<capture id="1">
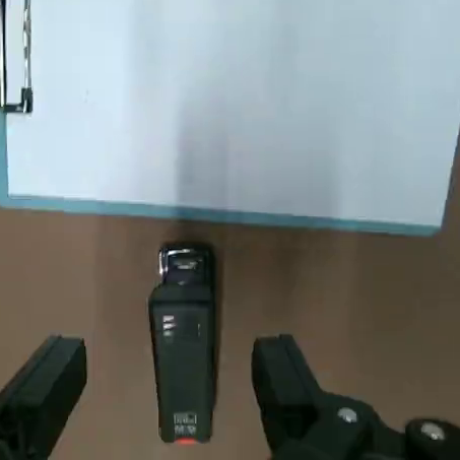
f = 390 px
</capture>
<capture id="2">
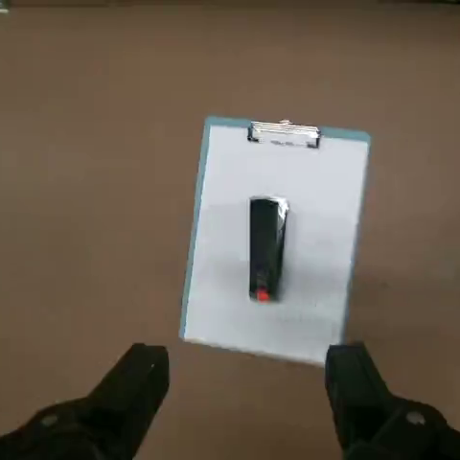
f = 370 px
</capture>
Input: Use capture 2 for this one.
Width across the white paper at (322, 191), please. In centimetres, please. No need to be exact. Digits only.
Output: 22
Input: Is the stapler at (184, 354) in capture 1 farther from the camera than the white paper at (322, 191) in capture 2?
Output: Nope.
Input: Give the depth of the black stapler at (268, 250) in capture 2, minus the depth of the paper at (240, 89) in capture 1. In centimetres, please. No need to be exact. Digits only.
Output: 17
